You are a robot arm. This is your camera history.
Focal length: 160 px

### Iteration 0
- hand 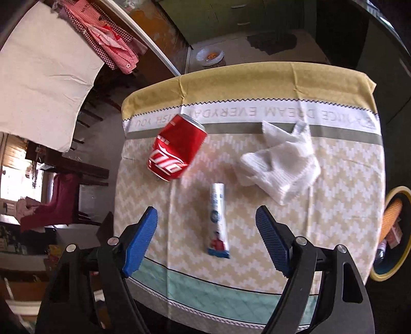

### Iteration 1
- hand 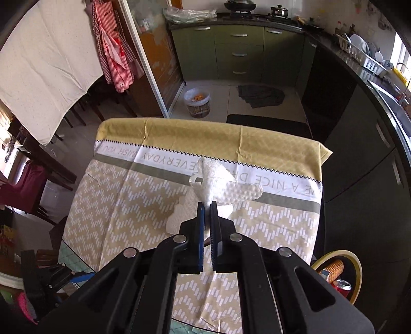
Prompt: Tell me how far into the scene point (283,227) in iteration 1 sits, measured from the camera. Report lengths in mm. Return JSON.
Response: {"answer_mm": 252}

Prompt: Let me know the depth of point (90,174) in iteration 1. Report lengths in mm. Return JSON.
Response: {"answer_mm": 371}

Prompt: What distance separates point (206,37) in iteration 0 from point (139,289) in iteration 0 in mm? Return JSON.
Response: {"answer_mm": 1916}

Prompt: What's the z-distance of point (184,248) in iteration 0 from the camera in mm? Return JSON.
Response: {"answer_mm": 264}

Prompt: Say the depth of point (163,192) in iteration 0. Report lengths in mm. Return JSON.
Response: {"answer_mm": 303}

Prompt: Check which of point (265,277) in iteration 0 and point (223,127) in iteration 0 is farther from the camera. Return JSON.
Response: {"answer": "point (223,127) in iteration 0"}

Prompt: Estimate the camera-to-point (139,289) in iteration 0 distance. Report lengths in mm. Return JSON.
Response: {"answer_mm": 284}

